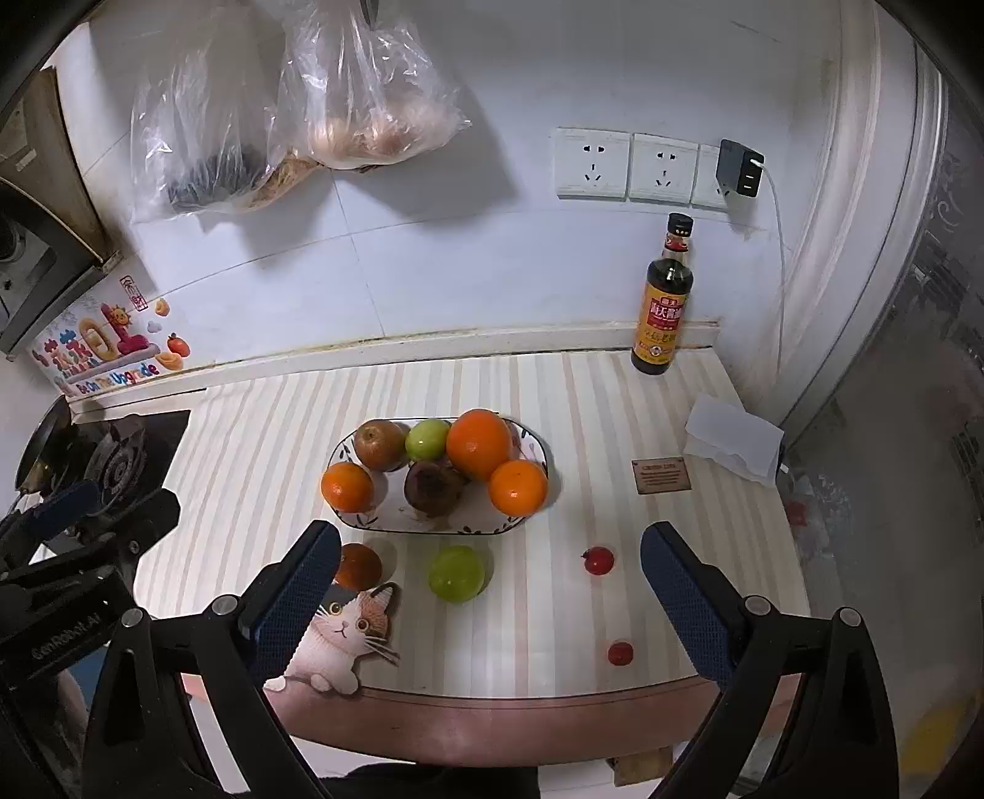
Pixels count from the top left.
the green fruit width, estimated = 6 cm.
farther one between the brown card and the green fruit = The brown card.
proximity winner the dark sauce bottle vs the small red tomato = The small red tomato.
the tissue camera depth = 44 cm.
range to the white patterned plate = 42 cm.
